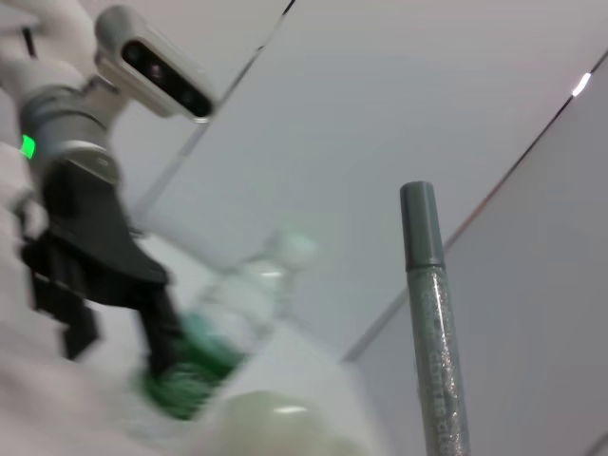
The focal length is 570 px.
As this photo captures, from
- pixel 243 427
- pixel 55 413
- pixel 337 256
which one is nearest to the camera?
pixel 55 413

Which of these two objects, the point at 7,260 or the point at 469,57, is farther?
the point at 469,57

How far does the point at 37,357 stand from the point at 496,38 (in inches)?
27.37

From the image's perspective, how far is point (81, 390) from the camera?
40.5cm

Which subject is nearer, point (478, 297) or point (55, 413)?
point (55, 413)

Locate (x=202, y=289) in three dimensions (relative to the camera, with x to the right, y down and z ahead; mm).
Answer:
(-137, 76, 732)

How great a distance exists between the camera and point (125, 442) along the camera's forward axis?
0.39 metres

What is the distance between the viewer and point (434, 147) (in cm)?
83.8

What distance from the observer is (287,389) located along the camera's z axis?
652 millimetres

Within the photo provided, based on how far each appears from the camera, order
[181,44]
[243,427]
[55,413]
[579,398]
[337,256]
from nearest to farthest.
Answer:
[55,413] < [243,427] < [579,398] < [181,44] < [337,256]

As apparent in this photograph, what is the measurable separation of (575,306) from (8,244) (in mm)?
574

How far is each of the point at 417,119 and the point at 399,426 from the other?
419 mm

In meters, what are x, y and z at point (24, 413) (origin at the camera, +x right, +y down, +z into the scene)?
(-0.173, 0.111, 0.350)

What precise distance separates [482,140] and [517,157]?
0.06m

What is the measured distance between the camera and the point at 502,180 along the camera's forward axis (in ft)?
2.85

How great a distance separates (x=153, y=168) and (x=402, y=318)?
1.396 ft

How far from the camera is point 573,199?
735 millimetres

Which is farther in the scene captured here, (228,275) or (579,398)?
(579,398)

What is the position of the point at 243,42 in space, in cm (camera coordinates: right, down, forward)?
(-8.7, -24.3, 75.2)

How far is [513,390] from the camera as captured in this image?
25.13 inches

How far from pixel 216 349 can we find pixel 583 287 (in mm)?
444

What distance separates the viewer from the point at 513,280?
28.95 inches

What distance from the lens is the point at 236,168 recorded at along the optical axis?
31.82 inches
